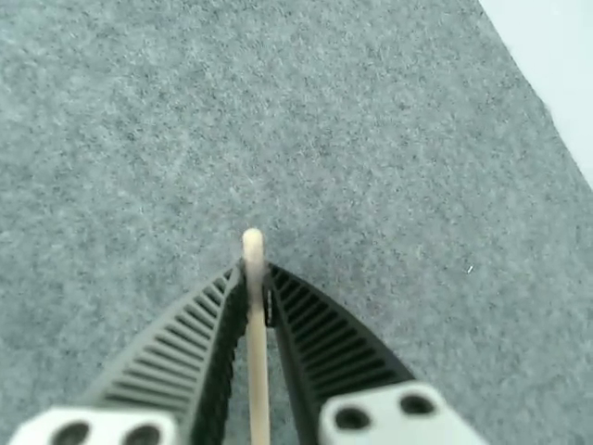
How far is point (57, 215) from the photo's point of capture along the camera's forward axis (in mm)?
151

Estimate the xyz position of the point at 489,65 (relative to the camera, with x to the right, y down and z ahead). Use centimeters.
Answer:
(13.4, -10.9, 29.1)

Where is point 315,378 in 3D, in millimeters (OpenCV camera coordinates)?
(4, 31, 84)

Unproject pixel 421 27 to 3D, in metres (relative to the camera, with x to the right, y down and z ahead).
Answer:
(0.080, -0.125, 0.268)

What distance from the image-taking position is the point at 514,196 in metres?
0.273

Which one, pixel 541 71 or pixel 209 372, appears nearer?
pixel 209 372

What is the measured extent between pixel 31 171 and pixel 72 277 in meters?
0.041

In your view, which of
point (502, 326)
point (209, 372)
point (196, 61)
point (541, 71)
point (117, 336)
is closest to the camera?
point (209, 372)

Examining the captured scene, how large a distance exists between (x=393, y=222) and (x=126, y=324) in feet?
0.453

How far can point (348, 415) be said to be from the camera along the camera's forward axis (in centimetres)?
7.4

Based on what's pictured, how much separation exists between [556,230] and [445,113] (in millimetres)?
114

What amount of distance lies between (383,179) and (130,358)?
0.555 ft

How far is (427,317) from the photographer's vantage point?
21.9cm

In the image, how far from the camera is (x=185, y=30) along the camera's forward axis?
191mm

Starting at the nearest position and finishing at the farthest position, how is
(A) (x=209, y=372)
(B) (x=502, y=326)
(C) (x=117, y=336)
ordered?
(A) (x=209, y=372), (C) (x=117, y=336), (B) (x=502, y=326)

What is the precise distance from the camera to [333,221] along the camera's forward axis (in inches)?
8.07

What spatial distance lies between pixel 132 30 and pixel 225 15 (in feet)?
0.153

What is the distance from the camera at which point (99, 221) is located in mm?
157

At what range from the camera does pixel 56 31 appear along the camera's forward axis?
16.5 centimetres

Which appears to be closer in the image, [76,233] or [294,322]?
[294,322]

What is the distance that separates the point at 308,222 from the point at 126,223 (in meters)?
0.080

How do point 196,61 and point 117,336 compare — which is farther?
point 196,61

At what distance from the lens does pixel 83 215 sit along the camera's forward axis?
6.10 inches
